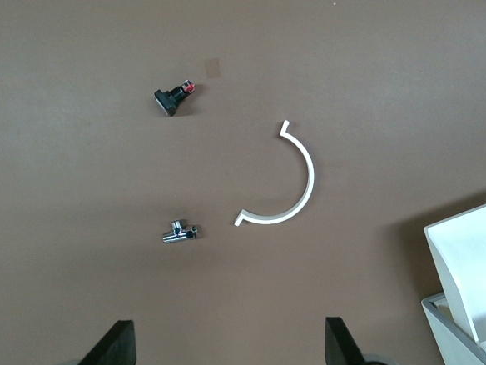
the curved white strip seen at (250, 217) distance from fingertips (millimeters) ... 394
